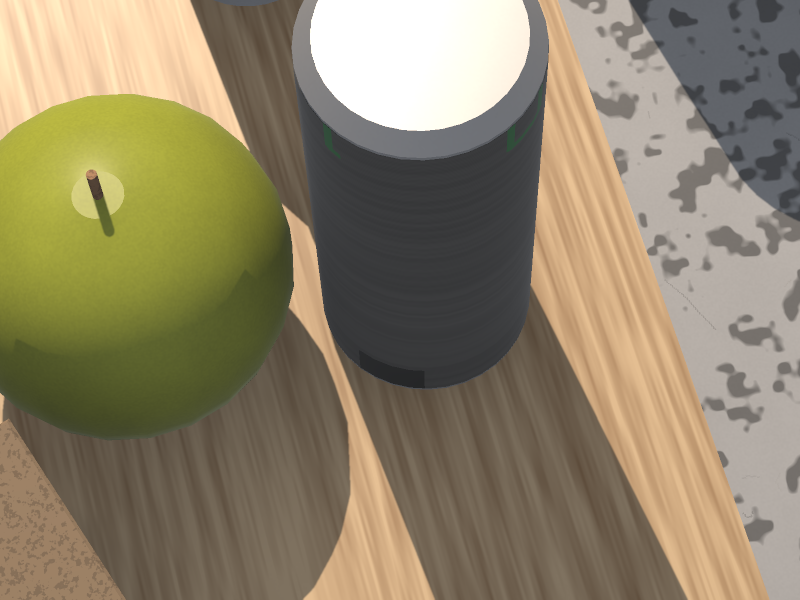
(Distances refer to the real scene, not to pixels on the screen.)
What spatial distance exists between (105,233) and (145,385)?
0.036 metres

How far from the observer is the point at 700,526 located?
556 millimetres

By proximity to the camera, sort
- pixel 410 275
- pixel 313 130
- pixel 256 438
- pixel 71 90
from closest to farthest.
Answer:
pixel 313 130
pixel 410 275
pixel 256 438
pixel 71 90

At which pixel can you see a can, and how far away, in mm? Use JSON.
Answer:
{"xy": [423, 177], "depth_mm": 460}

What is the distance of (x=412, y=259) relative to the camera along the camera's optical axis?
497 mm

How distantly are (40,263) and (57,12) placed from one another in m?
0.134

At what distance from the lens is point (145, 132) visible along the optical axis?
521mm

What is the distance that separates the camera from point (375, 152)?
45.4 centimetres

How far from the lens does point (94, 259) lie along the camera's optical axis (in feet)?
1.658

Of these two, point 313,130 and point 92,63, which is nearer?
point 313,130

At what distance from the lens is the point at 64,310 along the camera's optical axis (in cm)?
50.6

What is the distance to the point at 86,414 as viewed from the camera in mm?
522

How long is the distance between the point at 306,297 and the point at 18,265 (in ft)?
0.318

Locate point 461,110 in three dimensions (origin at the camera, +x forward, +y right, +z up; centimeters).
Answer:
(45.2, 1.2, 3.8)

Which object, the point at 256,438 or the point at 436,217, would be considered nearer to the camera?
the point at 436,217

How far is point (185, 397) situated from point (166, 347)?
1.7 cm

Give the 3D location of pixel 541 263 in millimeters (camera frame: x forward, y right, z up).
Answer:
(586, 37, 9)

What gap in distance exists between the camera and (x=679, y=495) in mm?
559
